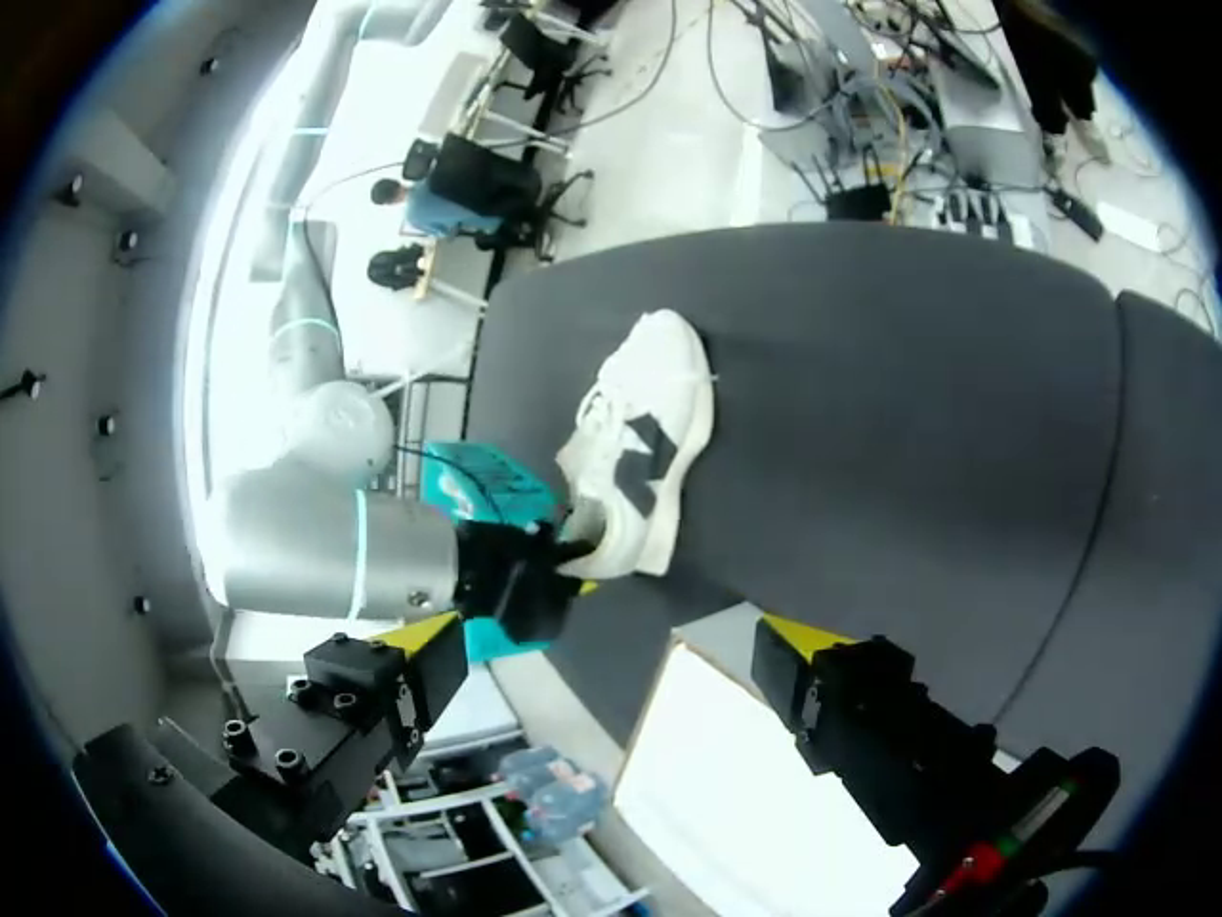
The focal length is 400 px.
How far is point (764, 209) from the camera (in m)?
1.083
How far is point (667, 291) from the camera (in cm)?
45.2
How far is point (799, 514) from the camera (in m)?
0.319
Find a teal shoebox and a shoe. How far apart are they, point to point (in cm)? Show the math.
Teal shoebox: pixel (524, 501), depth: about 58.9 cm
Shoe: pixel (642, 430), depth: about 38.0 cm
Difference in the image plane: about 18.0 cm
Depth difference = 58.9 - 38.0 = 20.9 cm
Distance = sqrt(difference in the image plane^2 + depth difference^2) = sqrt(18.0^2 + 20.9^2) = 27.6 cm
